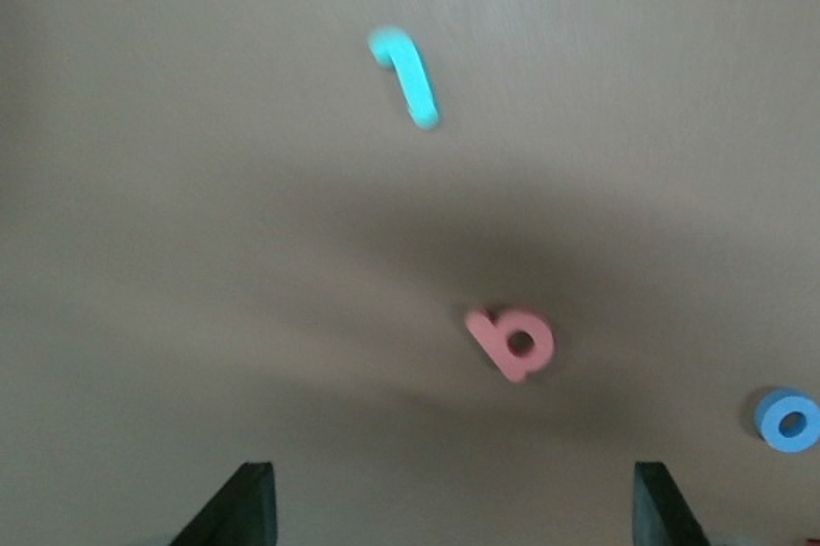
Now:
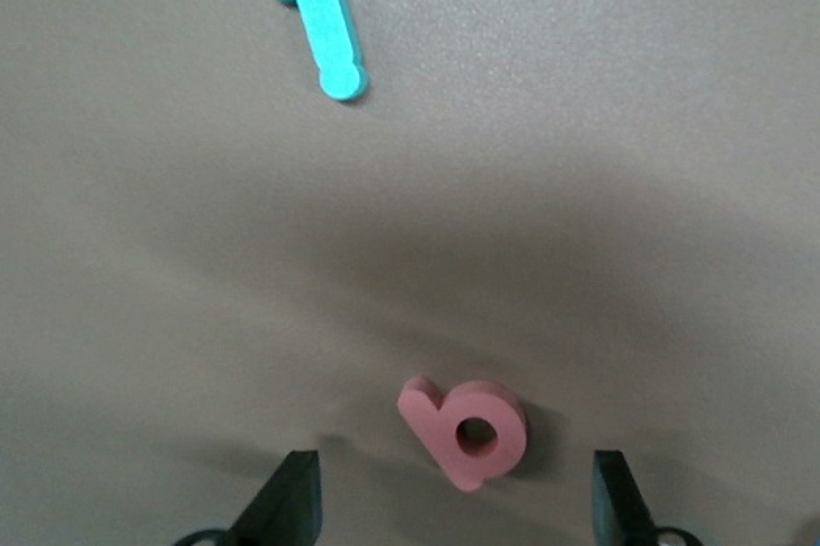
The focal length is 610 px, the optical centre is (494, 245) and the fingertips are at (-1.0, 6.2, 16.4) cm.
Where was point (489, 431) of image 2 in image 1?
[529, 339]
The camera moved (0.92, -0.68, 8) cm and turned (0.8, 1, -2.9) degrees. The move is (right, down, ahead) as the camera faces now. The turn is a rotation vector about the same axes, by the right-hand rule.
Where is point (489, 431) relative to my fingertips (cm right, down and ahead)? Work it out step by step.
In image 1: (529, 339)
Lens distortion: small
With the camera's turn undone = (529, 339) rotated by (-0.8, -1, 2.9) degrees = (513, 349)
Parallax in y = 349 - 431 = -82 px
Pixels from centre = 349 - 245 = 104 px
Depth = (focal length * move down - pixels from centre * move ahead) / parallax = (610 * (-0.68) - 104 * 8) / (-82) = (-414.8 - 832) / (-82) = -1246.8 / (-82) = 15.2 cm
Right of the camera = (x - centre x) * depth / focal length = (489 - 494) * 15.2 / 610 = -0.1 cm
Down from the camera = (y - centre y) * depth / focal length = (431 - 245) * 15.2 / 610 = 4.6 cm
Offset = (right, down, depth) - fingertips = (-0.1, 4.6, 15.2) - (-1.0, 6.2, 16.4) = (0.9, -1.6, -1.2) cm
Would closing now pinch that exact spot? maybe
